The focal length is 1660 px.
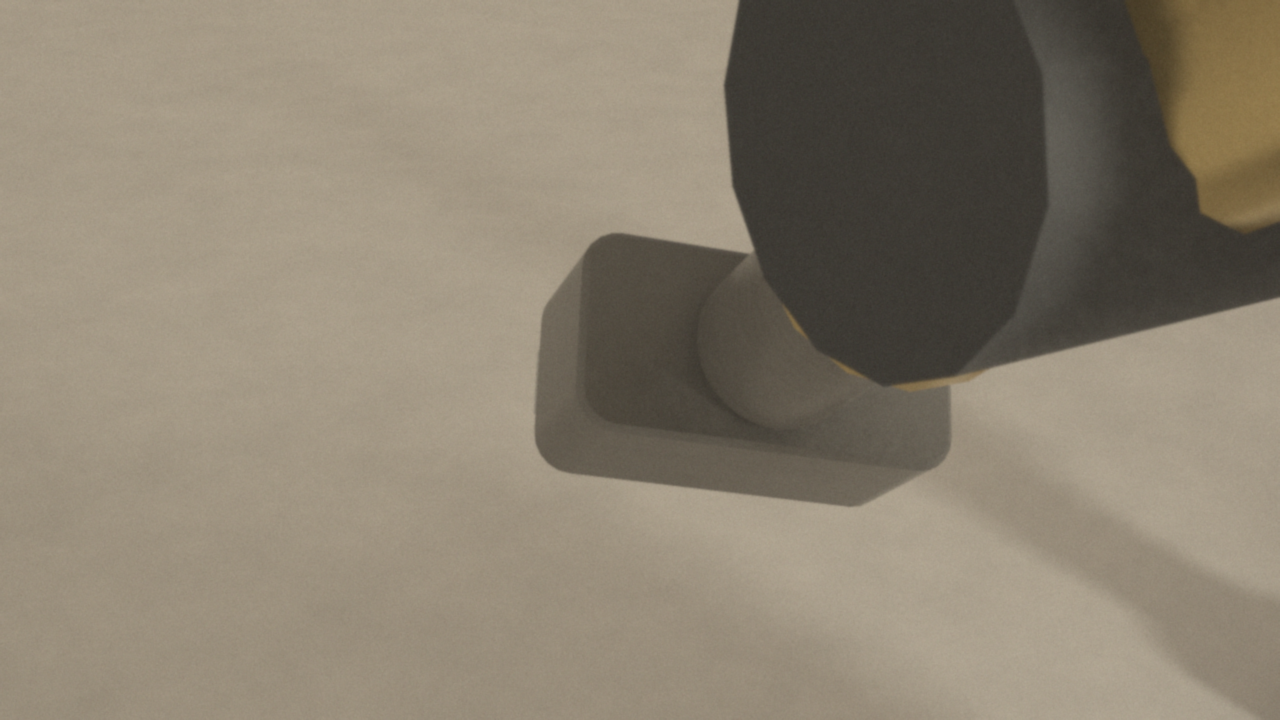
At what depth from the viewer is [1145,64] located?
0.826 ft

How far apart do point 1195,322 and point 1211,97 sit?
840 millimetres

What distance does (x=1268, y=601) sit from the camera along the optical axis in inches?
28.45

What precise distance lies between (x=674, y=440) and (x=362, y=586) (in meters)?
0.339

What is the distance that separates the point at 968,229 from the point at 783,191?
50 mm

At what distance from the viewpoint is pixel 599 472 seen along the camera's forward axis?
45.0 cm

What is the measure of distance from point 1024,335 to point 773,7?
0.247ft

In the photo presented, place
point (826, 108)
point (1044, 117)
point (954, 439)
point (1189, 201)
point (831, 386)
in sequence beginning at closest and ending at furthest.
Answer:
point (1044, 117), point (1189, 201), point (826, 108), point (831, 386), point (954, 439)

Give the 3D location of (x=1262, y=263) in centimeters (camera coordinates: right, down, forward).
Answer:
(10.7, -1.7, 28.6)

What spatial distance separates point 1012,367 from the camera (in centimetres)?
97.1

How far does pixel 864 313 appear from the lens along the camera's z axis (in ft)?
0.946

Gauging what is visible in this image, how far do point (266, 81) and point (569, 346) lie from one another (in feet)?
4.239

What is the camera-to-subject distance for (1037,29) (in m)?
0.244

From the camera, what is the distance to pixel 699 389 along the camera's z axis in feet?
1.386

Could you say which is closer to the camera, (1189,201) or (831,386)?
(1189,201)

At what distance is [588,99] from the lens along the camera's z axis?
5.217ft

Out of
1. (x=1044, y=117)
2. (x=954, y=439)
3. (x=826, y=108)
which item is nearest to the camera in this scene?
(x=1044, y=117)

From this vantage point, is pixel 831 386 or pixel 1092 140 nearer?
pixel 1092 140

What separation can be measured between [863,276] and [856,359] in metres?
0.016

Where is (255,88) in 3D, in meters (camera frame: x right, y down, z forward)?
(-0.373, -0.263, 1.611)

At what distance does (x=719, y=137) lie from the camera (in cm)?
146.2

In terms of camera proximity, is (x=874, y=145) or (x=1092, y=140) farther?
(x=874, y=145)

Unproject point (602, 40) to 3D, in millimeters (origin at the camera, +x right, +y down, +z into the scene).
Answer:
(-42, -358, 1860)
